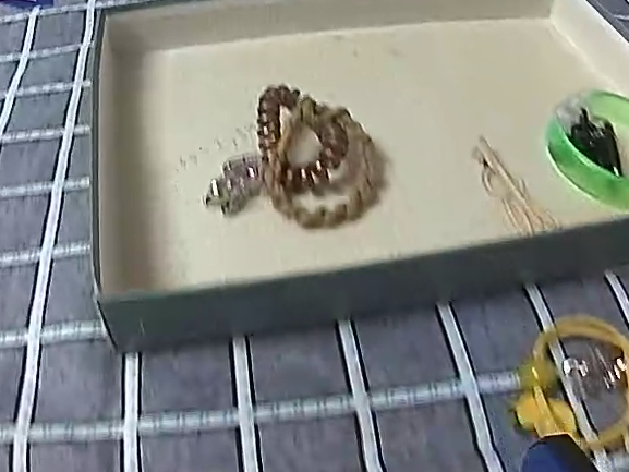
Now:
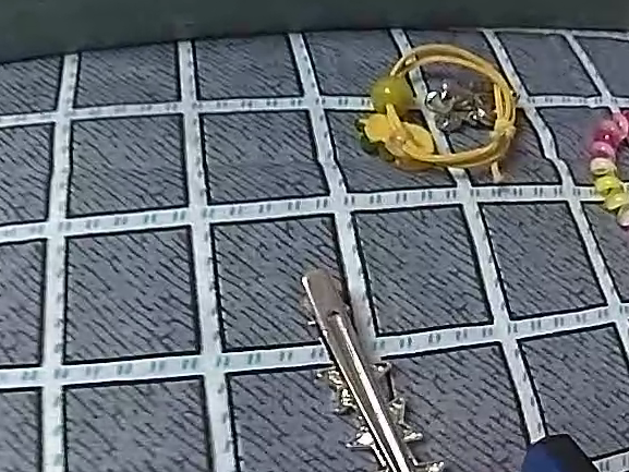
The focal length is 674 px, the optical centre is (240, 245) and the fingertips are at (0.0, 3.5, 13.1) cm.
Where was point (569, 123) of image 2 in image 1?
out of view
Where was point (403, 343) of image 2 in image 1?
out of view
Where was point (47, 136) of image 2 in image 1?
[233, 440]
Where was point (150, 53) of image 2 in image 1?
[315, 338]
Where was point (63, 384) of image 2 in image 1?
out of view
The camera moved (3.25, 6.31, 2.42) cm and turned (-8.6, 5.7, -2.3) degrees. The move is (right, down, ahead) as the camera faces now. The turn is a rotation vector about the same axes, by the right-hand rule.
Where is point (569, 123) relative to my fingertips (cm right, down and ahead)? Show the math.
Match in image 1: out of view, so can't triangulate
Estimated depth ≈ 21.4 cm
Right of the camera ≈ 11.6 cm
Down from the camera ≈ -4.3 cm
Offset = (right, down, depth) - fingertips = (11.6, -4.3, 21.4) - (0.0, 3.5, 13.1) = (11.6, -7.8, 8.3) cm
If I closed now, would that point be between the fingertips? no
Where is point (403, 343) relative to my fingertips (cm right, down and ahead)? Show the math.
Match in image 1: out of view, so can't triangulate
Estimated depth ≈ 16.6 cm
Right of the camera = (x - centre x) · depth / focal length = (403 - 240) · 16.6 / 674 = 4.0 cm
Down from the camera = (y - centre y) · depth / focal length = (343 - 245) · 16.6 / 674 = 2.4 cm
Offset = (right, down, depth) - fingertips = (4.0, 2.4, 16.6) - (0.0, 3.5, 13.1) = (4.0, -1.1, 3.5) cm
If I closed now, would that point be between the fingertips? no
